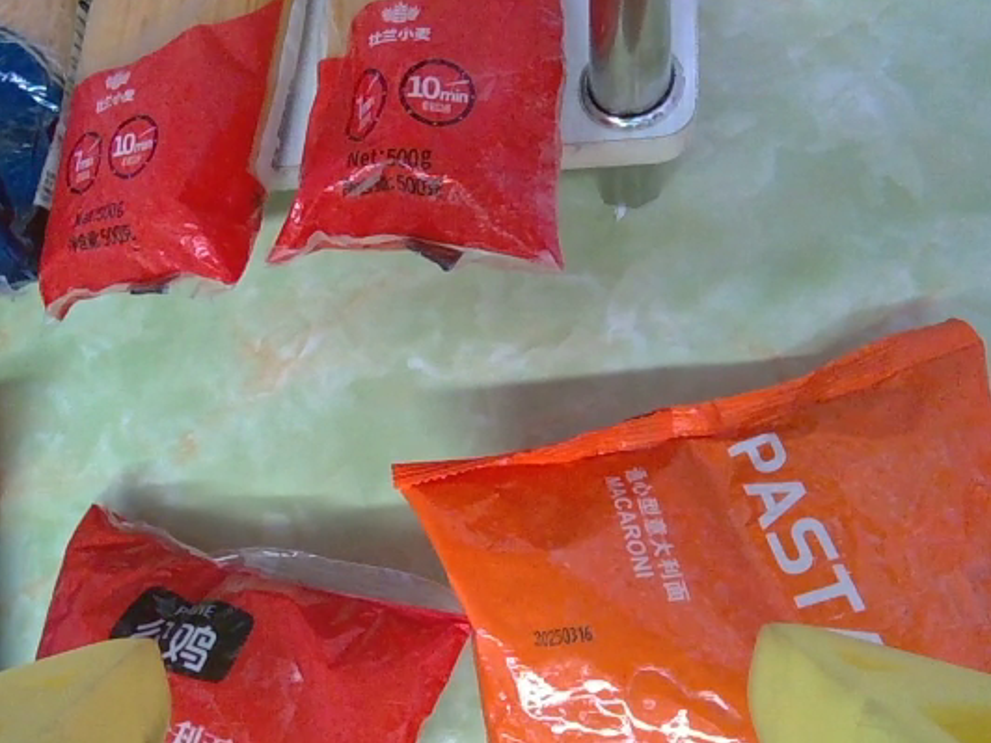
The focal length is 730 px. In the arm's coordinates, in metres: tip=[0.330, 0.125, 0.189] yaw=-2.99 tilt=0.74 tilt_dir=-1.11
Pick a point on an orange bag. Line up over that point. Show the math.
Orange bag: at (623, 557)
Going straight down, the gripper lands at: (568, 618)
Gap right in the picture ≈ 0.016 m
Gap up in the picture ≈ 0.016 m
Picture right, in the arm's axes = (cos(yaw), sin(yaw)) = (cos(-2.99), sin(-2.99)) = (-0.989, -0.151)
Picture up, in the arm's axes = (-sin(yaw), cos(yaw)) = (0.151, -0.989)
Move = gap right · picture right + gap up · picture up = 0.016 · (-0.989, -0.151) + 0.016 · (0.151, -0.989) = (-0.013, -0.018) m
Goal = tip + move = (0.330, 0.125) + (-0.013, -0.018) = (0.317, 0.107) m
Length of the move = √((-0.013)² + (-0.018)²) = 0.022 m
Already lined up (within 0.02 m)? 0.022 ≥ 0.02, so no
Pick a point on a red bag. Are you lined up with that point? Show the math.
Red bag: at (304, 688)
Going straight down, the gripper lands at: (568, 618)
Gap right in the picture ≈ -0.083 m
Gap up in the picture ≈ -0.021 m
Picture right, in the arm's axes = (cos(yaw), sin(yaw)) = (cos(-2.99), sin(-2.99)) = (-0.989, -0.151)
Picture up, in the arm's axes = (-sin(yaw), cos(yaw)) = (0.151, -0.989)
Move = gap right · picture right + gap up · picture up = -0.083 · (-0.989, -0.151) + (-0.021) · (0.151, -0.989) = (0.079, 0.033) m
Goal = tip + move = (0.330, 0.125) + (0.079, 0.033) = (0.409, 0.158) m
Length of the move = √(0.079² + 0.033²) = 0.086 m
Lined up (within 0.02 m)? 0.086 ≥ 0.02, so no
